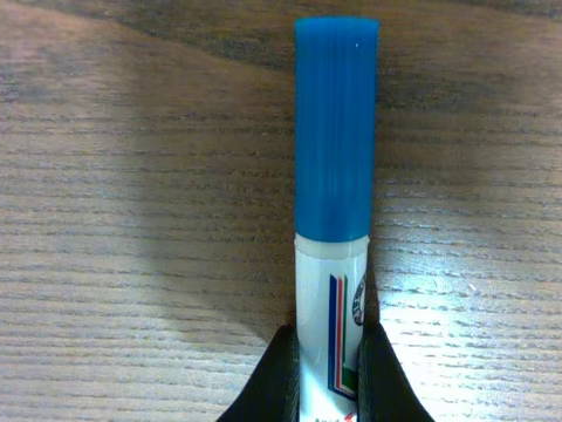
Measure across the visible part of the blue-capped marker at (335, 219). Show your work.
Real size ≈ 1.5 cm
Opposite edges: (295, 219), (370, 219)
Size in the image = 370 - 295 = 75 px
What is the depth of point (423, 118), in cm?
7.8
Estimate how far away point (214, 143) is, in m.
0.08
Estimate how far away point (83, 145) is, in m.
0.08
